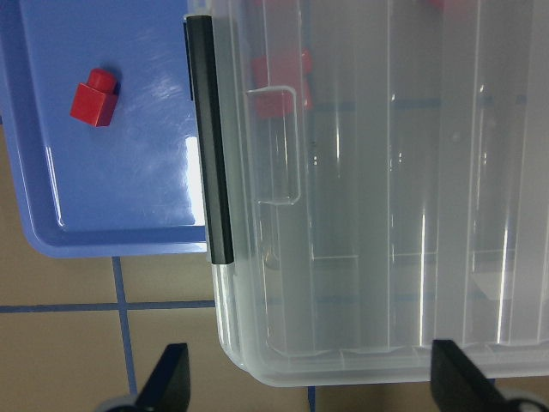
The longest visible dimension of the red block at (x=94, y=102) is 5.9cm.
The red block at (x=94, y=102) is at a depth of 42.0cm.
